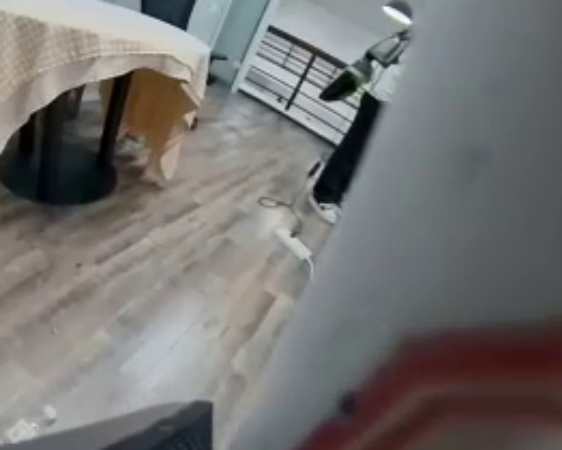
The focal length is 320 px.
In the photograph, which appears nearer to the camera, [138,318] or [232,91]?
[138,318]

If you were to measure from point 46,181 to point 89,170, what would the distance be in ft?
1.000

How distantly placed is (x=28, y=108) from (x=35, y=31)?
0.700ft

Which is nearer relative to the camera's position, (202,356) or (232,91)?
(202,356)

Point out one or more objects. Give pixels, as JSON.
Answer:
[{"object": "red-orange band", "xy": [475, 408]}]

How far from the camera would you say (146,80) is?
4.706ft

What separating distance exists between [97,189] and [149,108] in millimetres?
482

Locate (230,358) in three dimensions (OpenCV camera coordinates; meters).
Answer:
(-0.164, 0.451, 1.025)

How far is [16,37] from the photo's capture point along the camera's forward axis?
607mm

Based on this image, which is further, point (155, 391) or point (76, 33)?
point (155, 391)

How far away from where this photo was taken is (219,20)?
289.0cm

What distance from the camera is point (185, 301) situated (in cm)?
112.5

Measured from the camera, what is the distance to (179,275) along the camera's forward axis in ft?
3.960

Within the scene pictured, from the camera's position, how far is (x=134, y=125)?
1.633 meters

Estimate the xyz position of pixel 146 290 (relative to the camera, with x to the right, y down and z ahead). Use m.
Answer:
(-0.475, 0.232, 1.074)

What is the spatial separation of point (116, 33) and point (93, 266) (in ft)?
2.518

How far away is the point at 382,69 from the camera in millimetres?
1813

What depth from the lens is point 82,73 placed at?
2.388ft
